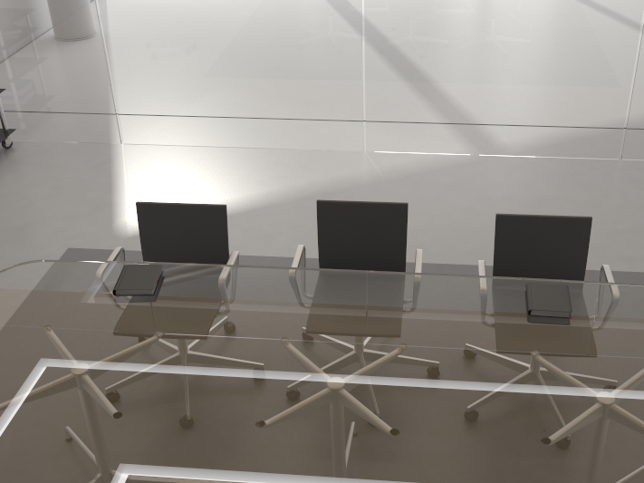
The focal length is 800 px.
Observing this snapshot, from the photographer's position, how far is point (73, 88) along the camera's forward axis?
6.10 metres

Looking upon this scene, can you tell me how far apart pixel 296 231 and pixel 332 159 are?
1.05 m

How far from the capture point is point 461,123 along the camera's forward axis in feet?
19.0

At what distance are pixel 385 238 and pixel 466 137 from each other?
93.9 inches

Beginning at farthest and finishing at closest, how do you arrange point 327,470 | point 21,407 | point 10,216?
point 10,216
point 21,407
point 327,470

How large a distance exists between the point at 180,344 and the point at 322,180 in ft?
9.33

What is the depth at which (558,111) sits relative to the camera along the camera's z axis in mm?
5629

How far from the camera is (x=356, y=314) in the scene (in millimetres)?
3058

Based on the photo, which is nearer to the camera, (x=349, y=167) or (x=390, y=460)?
(x=390, y=460)

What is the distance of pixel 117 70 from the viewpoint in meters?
5.97

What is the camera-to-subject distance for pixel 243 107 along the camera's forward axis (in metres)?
5.98

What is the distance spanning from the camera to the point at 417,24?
5.47 m

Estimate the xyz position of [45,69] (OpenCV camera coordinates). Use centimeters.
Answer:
(-203, -127, 605)

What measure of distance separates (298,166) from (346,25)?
1.05 metres

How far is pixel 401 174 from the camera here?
5675 mm

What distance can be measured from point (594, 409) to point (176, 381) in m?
1.40

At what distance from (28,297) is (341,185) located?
8.90ft

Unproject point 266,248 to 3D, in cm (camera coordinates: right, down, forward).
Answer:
(-33, 4, 489)

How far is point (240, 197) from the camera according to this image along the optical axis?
5.47 m

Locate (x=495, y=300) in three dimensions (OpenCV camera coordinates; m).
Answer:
(0.67, 0.23, 3.10)

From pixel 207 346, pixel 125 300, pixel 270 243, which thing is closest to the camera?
pixel 207 346

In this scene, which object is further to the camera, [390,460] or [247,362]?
[247,362]

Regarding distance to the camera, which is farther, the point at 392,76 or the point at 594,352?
the point at 392,76
